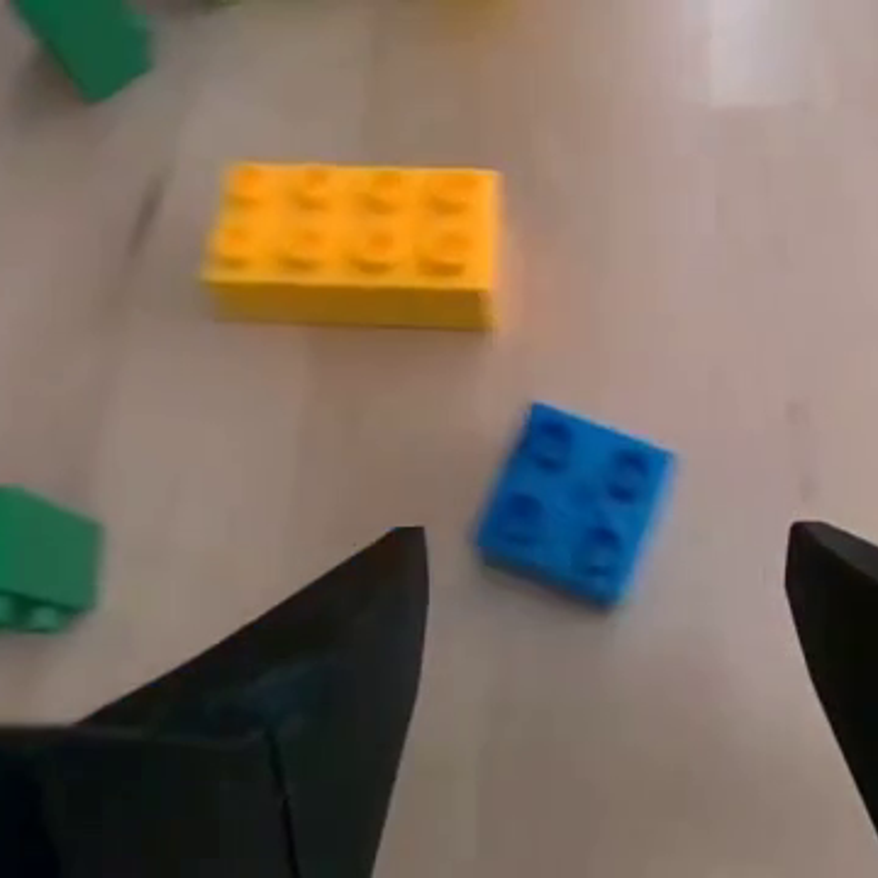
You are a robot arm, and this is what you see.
If this photo were flipped horizontally, which side would the blue block seen at (576, 496) be on, right or left?
left
Is the list [the blue block seen at (576, 496), the yellow block seen at (349, 245)] already sorted by image x from smallest to largest, with x growing rightward?
no
Sweeping left in the camera image, does the gripper travel away from or toward the yellow block seen at (349, 245)?
toward
Reading the picture upward from its lower edge, which comes last, the blue block seen at (576, 496) or the yellow block seen at (349, 245)?
the yellow block
